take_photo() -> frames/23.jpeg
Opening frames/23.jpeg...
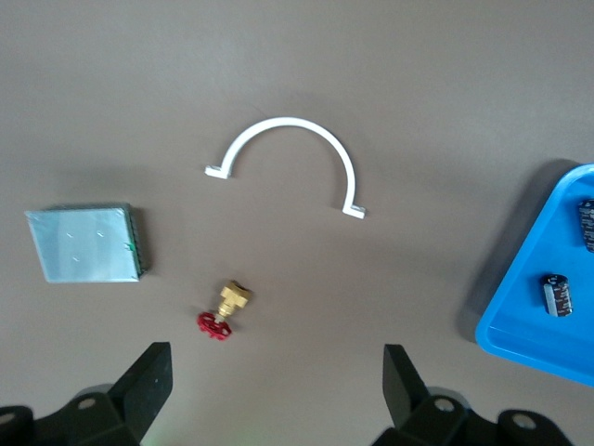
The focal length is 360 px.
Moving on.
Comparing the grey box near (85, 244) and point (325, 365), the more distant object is point (325, 365).
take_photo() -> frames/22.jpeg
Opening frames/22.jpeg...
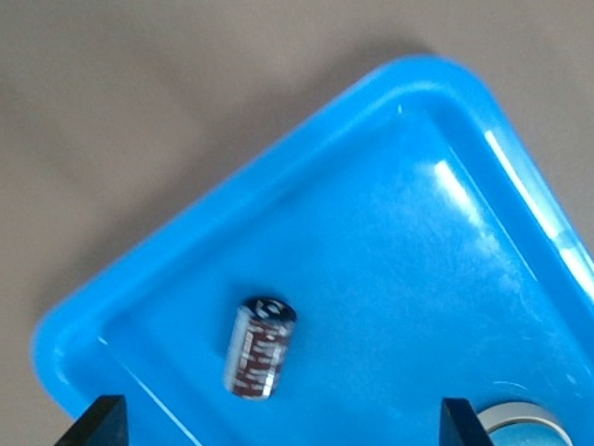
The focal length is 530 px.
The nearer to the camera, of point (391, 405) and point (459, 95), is point (459, 95).
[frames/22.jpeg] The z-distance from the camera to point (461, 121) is 232 millimetres.
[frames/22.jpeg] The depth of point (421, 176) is 262 millimetres.
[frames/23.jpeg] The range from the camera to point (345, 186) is 450 millimetres.
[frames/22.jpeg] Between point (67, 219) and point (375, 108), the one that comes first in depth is point (375, 108).
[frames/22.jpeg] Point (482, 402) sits 298 millimetres from the camera.
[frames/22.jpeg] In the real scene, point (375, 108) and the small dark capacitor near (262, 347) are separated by 127 millimetres, point to point.
